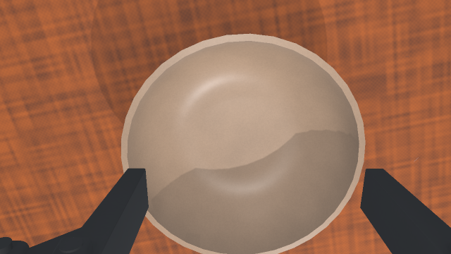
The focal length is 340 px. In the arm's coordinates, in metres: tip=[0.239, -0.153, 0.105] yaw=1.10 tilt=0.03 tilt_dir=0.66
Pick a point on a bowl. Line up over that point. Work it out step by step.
Bowl: pixel (244, 144)
Where the gripper would land: (240, 119)
Error right in the image ≈ 0.003 m
Error up in the image ≈ -0.015 m
Image right, in the arm's axes = (cos(yaw), sin(yaw)) = (cos(1.10), sin(1.10)) = (0.454, 0.891)
Image up, in the arm's axes = (-sin(yaw), cos(yaw)) = (-0.891, 0.454)
Move = error right · image right + error up · image up = 0.003 · (0.454, 0.891) + (-0.015) · (-0.891, 0.454) = (0.015, -0.004) m
Target = tip + move = (0.239, -0.153) + (0.015, -0.004) = (0.254, -0.157) m
Distance to move = √(0.015² + (-0.004)²) = 0.016 m
Lined up to begin with (within 0.02 m)? 0.016 < 0.02, so yes
